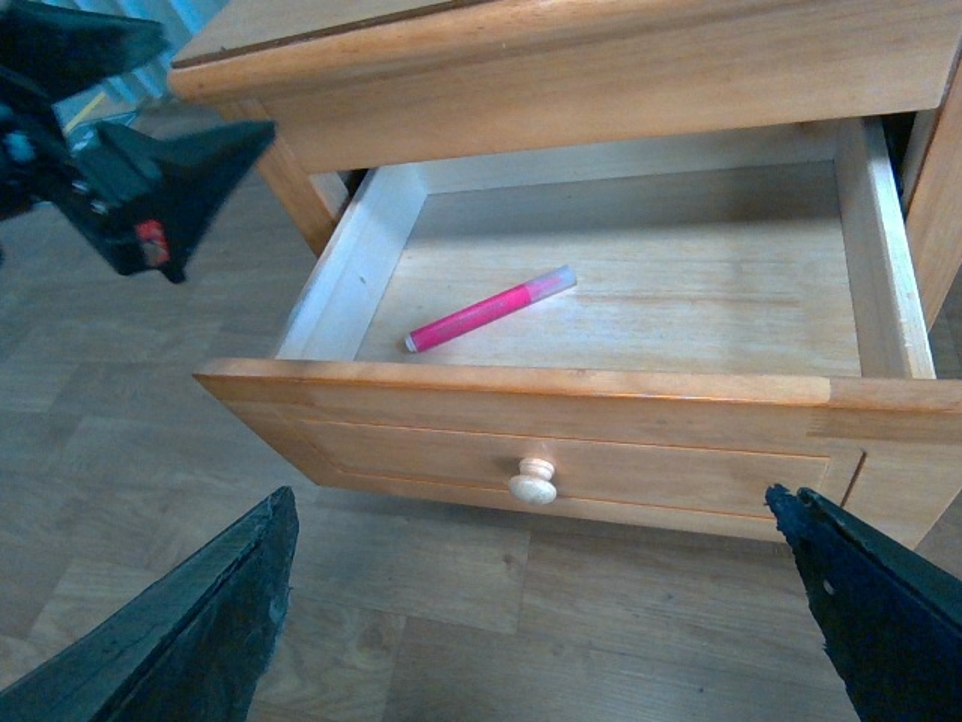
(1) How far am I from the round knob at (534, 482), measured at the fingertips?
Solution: I estimate 20.6 cm.
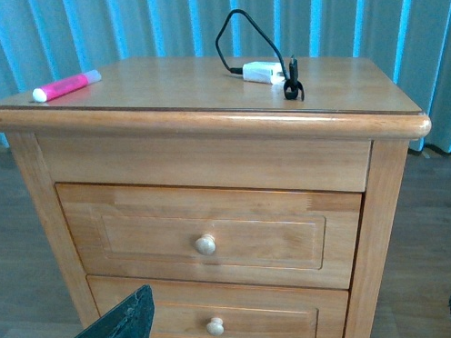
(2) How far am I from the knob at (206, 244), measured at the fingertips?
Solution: I estimate 35.3 cm.
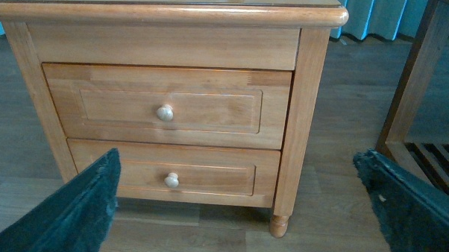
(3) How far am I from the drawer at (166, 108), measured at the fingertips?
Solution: I estimate 35.4 cm.
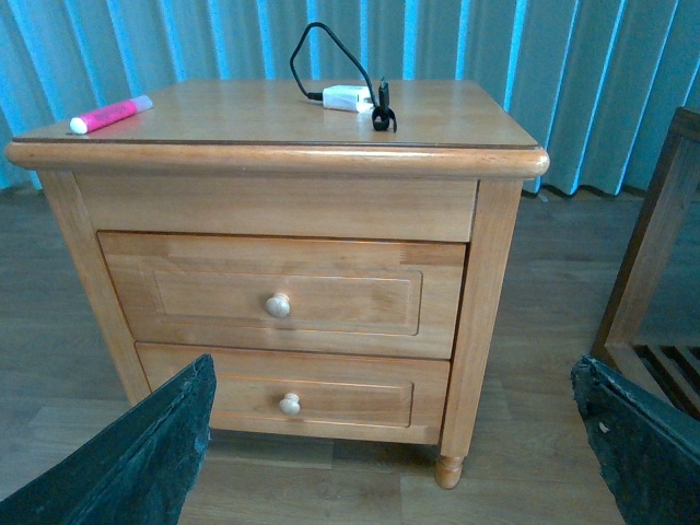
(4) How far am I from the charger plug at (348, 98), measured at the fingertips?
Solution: I estimate 43.3 cm.
